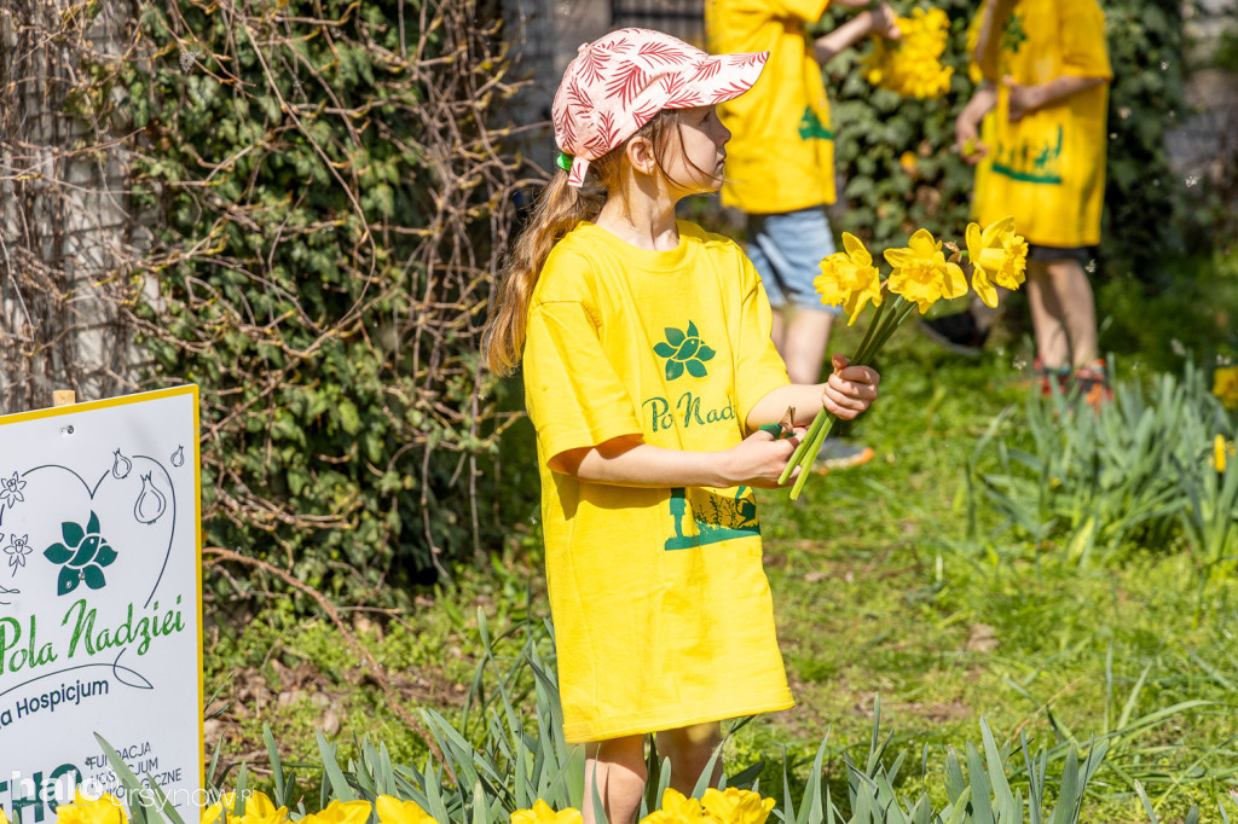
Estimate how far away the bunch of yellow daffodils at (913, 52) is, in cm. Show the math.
Edge pixels: (916, 7), (915, 98)
Physical span ≈ 15.3 cm
Span in the image = √((916 - 915)² + (98 - 7)²) = 91 px
Focal length ≈ 5310 px
Depth = focal length × physical span / span in the image = 5310 × 15.3 / 91 = 892.8 cm
